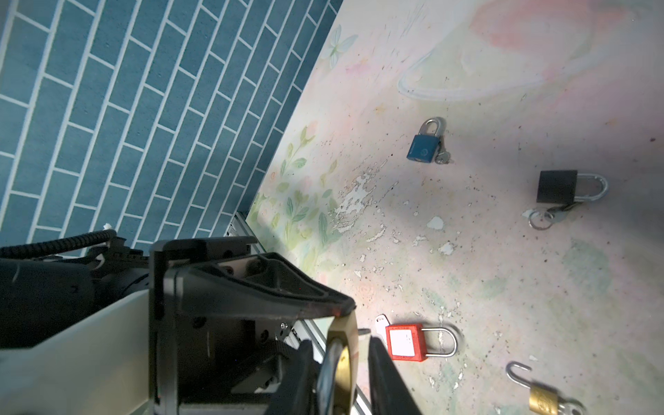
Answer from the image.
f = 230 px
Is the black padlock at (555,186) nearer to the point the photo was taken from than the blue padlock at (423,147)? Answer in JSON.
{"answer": true}
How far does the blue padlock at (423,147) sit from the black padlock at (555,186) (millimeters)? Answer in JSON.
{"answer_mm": 156}
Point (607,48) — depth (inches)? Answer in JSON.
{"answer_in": 9.6}
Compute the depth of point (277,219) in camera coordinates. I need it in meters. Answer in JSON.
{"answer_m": 0.573}
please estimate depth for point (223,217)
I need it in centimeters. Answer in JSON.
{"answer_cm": 70.8}
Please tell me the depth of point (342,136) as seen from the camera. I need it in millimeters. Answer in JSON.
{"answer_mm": 482}
